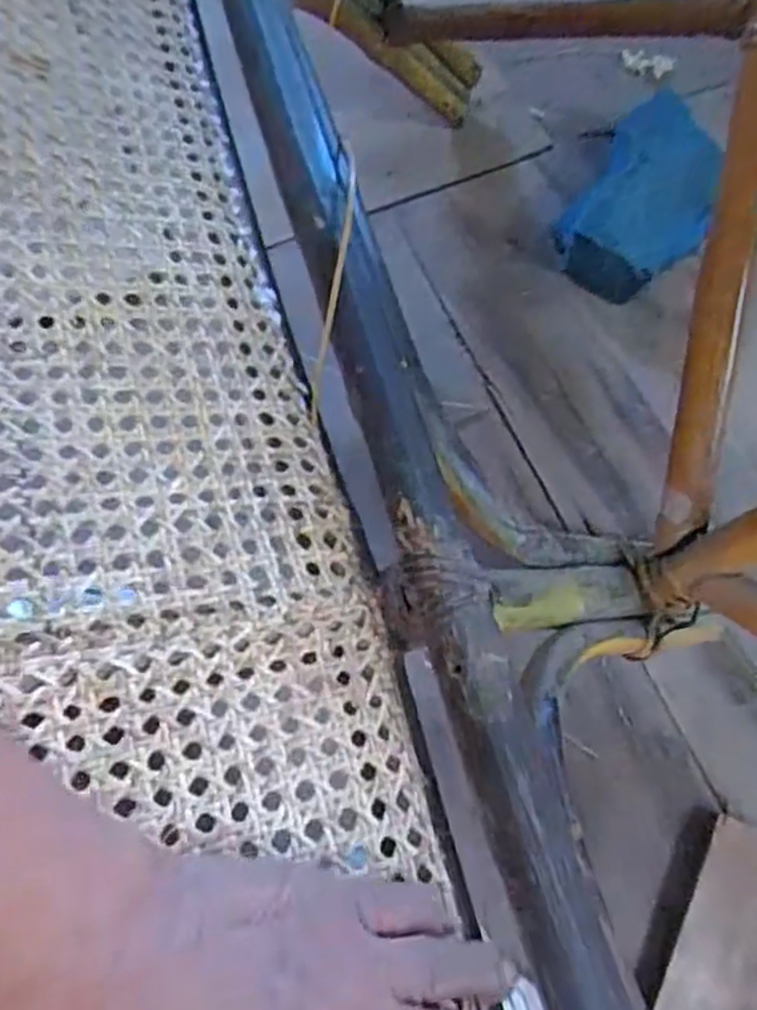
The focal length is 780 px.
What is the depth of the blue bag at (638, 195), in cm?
71.6
